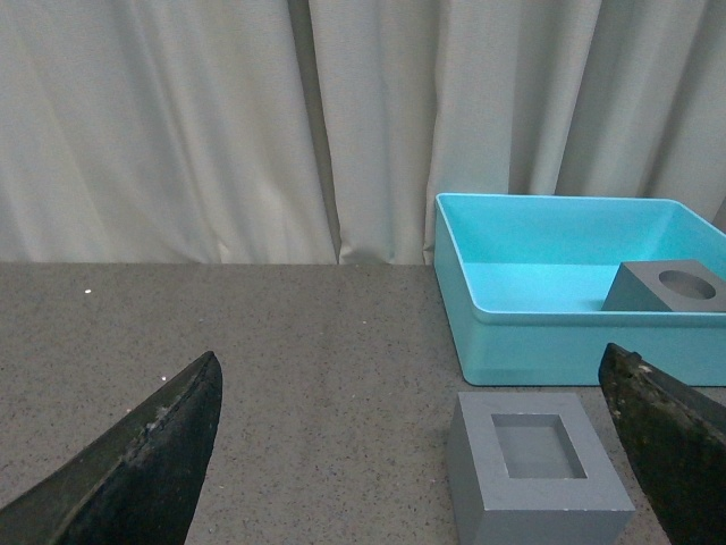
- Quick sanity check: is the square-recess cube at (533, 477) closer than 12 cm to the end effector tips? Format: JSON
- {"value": false}
